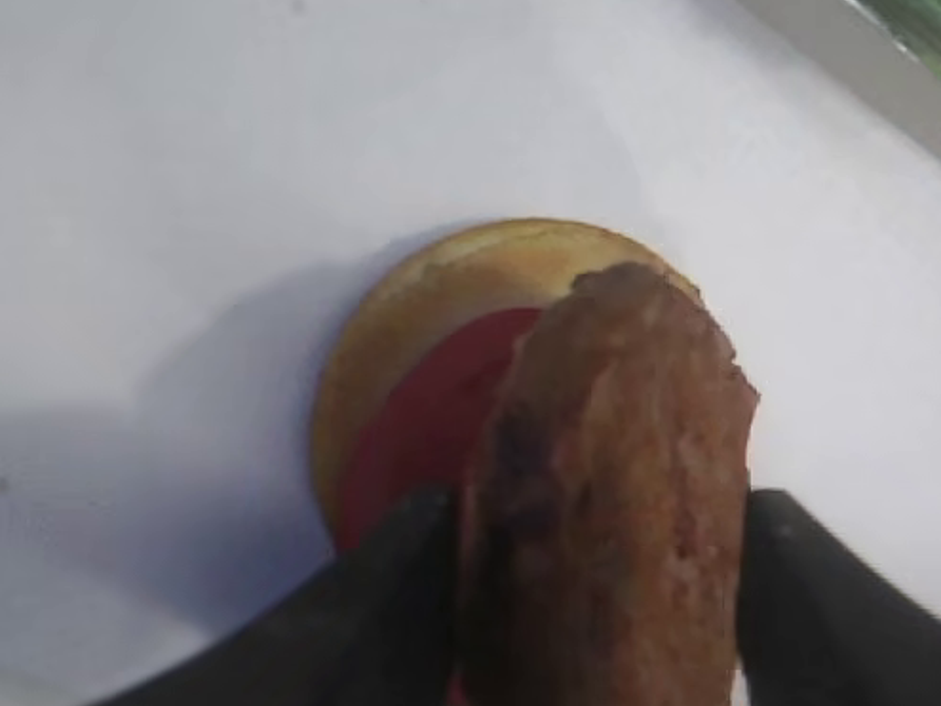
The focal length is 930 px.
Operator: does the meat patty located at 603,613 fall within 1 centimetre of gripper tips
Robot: No.
